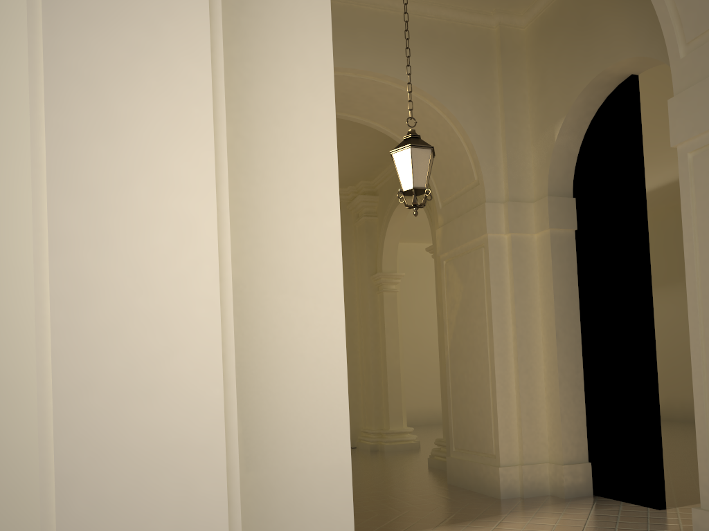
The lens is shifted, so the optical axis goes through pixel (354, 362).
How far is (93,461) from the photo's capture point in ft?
6.59

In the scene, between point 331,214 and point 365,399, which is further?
point 365,399

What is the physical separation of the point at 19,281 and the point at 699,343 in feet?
16.9

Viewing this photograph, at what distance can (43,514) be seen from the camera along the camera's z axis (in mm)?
1984

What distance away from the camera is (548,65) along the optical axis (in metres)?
8.02

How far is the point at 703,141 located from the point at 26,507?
18.8ft

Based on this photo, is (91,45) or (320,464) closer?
(91,45)

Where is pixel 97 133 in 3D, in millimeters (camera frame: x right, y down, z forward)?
(-873, -781, 2064)

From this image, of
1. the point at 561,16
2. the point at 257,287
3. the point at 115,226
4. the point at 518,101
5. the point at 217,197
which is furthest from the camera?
the point at 518,101

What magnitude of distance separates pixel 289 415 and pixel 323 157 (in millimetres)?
1171

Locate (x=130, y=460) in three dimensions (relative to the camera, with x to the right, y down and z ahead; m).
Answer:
(-0.76, 0.33, 2.04)

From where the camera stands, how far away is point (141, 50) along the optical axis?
83.6 inches

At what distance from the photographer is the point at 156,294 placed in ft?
6.89

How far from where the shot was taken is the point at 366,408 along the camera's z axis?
15226 mm

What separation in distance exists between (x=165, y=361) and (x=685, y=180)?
16.3 ft

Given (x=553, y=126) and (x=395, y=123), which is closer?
(x=553, y=126)

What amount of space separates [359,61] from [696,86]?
416 centimetres

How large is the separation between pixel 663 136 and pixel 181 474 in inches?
563

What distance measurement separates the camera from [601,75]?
23.5 feet

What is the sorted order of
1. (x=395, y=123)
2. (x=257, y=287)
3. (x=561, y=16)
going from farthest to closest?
(x=395, y=123)
(x=561, y=16)
(x=257, y=287)

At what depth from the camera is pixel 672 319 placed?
19.0 m

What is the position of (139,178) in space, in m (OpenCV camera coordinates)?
(-0.74, -0.64, 2.10)

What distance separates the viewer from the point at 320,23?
2.77 metres
